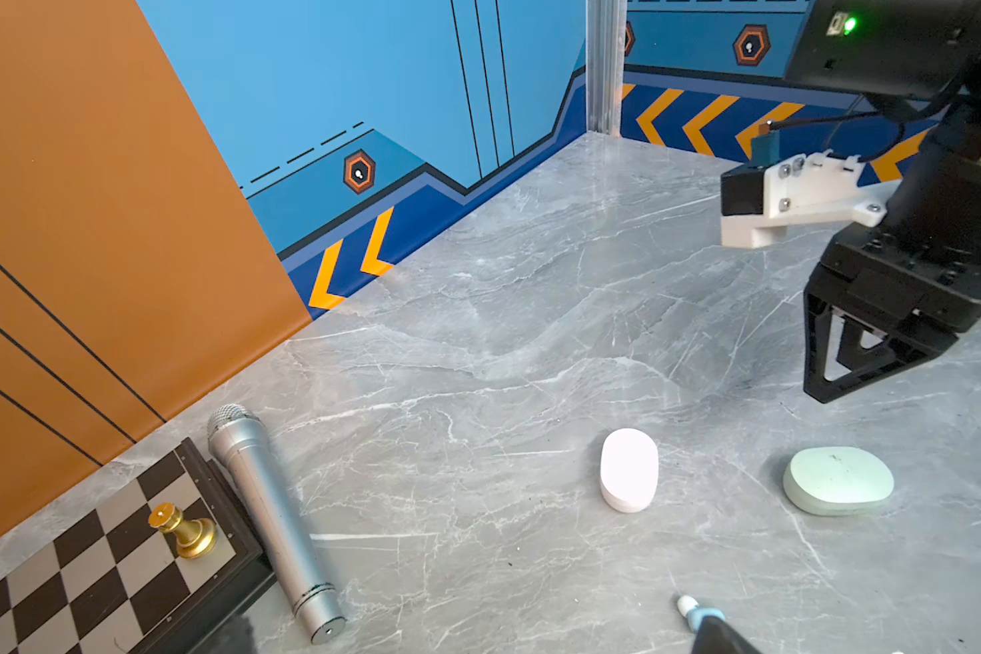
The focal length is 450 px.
Query: Suppose the gold pawn is slid to the right in the camera's view while the gripper stays still. Relative to the gripper, is the gold pawn moving away from it or toward it?
Result: toward it
Query: If you covered the right half of this photo with your hand, would most of the gold pawn still be visible?
Result: yes
Query: Turning the image 90 degrees counterclockwise, in which half would the silver microphone land, top or bottom?
Result: bottom
